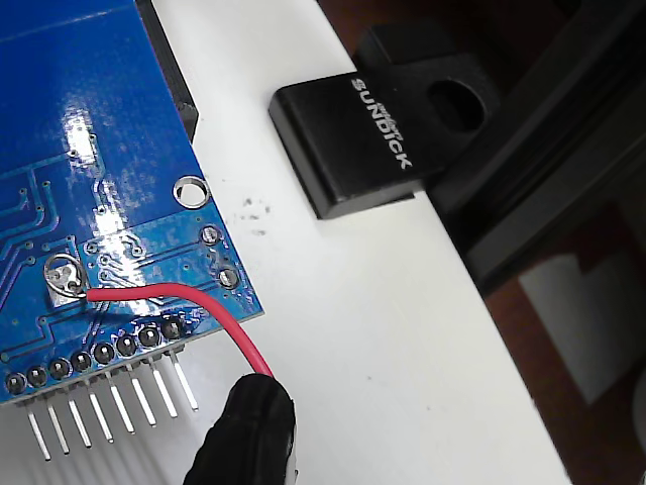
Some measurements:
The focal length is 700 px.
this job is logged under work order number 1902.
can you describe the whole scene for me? a blue circuit board with a row of metal pins lies on a white tabletop, and a red wire coming out of a black holder reaches over to a round spot on it. a black block with sundick printed on it sits at the table's edge. past the edge it's darker, with a reddish-brown floor and a pale patch.
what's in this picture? a blue circuit board with a row of metal pins sits on a white surface, with a red wire reaching over it and a black block marked sundick nearby.
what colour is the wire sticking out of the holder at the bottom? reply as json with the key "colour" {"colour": "red"}
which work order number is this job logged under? work order 1902
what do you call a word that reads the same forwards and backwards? a palindrome
How far away from the viewer does pixel <9, 365> sit, in m? About 0.12 meters.
